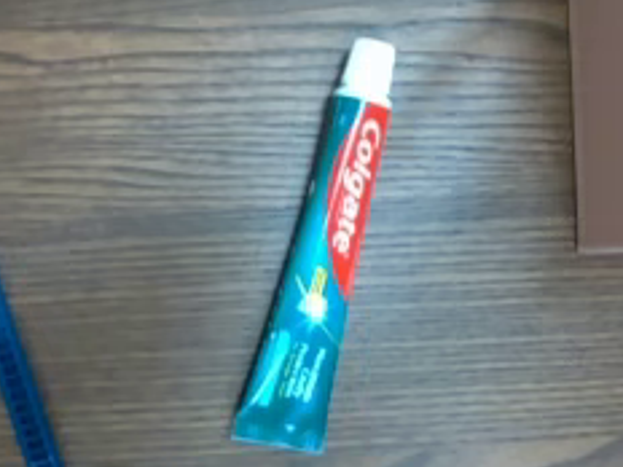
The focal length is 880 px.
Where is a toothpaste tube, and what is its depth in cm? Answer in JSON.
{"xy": [288, 398], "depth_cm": 30.1}
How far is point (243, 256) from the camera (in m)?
0.317
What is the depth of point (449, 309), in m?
0.319
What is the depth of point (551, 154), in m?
0.329
